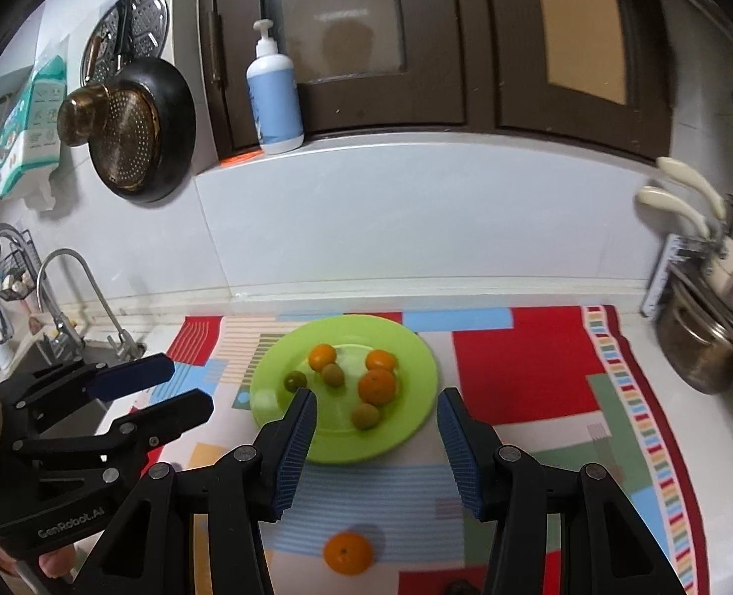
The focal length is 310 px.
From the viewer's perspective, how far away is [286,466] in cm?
7.5

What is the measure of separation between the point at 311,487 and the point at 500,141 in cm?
44.1

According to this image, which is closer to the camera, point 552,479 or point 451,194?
point 552,479

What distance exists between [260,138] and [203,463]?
0.392 metres

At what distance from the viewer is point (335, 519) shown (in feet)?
0.722

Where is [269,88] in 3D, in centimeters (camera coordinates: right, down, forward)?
(-11.6, -24.8, 28.6)

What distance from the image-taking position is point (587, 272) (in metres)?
0.379

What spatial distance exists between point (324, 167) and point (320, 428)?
11.68 inches

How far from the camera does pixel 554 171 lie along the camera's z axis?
0.305m

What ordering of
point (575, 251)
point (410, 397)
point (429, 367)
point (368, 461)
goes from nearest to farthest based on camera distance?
point (368, 461) → point (410, 397) → point (429, 367) → point (575, 251)

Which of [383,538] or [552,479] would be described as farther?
[383,538]

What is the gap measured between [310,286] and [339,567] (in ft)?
1.179

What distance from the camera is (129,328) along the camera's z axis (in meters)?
0.498

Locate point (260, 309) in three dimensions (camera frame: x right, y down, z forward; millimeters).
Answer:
(-165, 18, 455)

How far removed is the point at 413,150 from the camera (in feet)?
1.047

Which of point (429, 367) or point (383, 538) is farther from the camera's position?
point (429, 367)

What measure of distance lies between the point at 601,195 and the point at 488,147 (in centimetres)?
18.0

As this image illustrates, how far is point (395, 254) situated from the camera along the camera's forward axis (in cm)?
40.1

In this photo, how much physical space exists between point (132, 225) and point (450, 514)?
59.6 cm

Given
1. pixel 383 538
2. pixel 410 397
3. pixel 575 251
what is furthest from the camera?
pixel 575 251

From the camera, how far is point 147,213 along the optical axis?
383 mm

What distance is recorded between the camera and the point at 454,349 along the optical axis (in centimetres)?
38.0

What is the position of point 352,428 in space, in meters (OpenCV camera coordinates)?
(-0.015, 0.136, 0.296)
